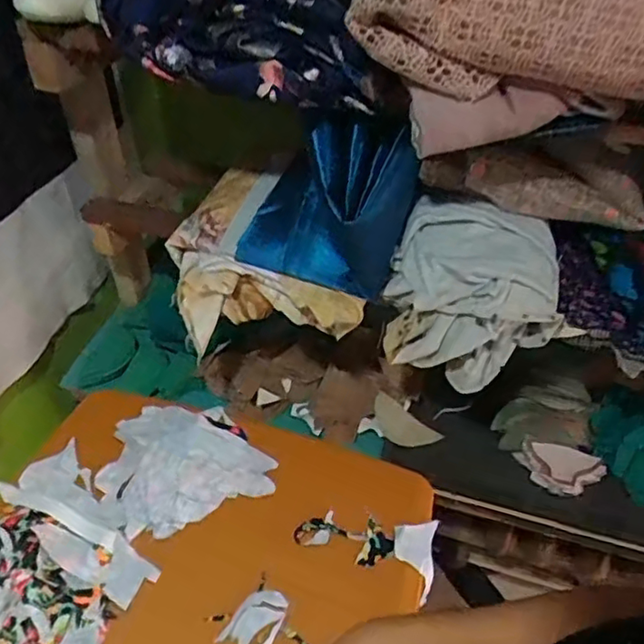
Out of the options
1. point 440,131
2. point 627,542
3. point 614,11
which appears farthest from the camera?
point 627,542

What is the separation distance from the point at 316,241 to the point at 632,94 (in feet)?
1.118

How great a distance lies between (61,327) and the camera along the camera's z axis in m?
1.058

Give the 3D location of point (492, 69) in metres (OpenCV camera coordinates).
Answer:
(0.151, -0.223, 0.541)

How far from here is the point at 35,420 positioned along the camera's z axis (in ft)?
3.361

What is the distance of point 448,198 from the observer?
700mm

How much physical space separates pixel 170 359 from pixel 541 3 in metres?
0.741

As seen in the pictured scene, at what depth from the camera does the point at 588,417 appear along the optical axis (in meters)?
0.883

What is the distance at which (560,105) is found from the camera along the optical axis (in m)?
0.571

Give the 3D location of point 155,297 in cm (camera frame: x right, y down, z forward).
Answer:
(-29.1, -4.2, 107.3)

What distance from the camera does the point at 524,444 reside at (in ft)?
2.819

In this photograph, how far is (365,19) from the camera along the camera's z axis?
51.8cm

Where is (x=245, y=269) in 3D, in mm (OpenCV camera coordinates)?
(-90, -61, 721)

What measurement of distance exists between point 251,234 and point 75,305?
1.657ft

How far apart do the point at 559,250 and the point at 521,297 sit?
4.59 inches

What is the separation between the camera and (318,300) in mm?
709

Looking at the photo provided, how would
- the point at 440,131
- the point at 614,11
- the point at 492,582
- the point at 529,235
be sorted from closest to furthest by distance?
the point at 614,11 → the point at 440,131 → the point at 529,235 → the point at 492,582

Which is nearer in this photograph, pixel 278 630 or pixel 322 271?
pixel 278 630

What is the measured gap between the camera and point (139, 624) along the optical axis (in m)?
0.607

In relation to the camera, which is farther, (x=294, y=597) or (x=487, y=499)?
(x=487, y=499)

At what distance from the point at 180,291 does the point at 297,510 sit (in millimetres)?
297

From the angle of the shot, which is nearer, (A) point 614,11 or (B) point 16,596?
(A) point 614,11

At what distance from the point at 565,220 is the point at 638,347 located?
16.3cm
